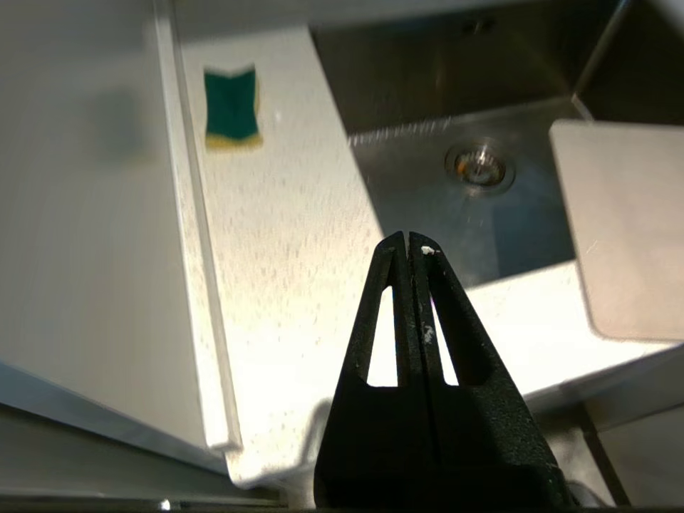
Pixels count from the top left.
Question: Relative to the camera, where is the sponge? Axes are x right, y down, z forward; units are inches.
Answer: -5.7, -7.2, 19.1

